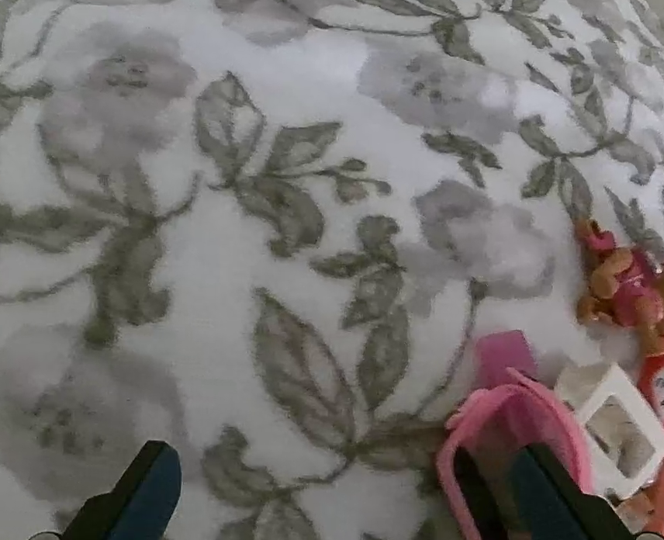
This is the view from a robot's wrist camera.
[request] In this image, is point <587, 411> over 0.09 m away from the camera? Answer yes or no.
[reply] yes
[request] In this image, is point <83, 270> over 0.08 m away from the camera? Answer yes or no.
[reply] yes
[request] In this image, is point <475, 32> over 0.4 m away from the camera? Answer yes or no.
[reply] no
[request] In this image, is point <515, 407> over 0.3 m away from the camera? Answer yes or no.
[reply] no
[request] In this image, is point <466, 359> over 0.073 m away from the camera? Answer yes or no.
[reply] yes
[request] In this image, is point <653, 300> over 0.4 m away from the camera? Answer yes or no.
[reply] no
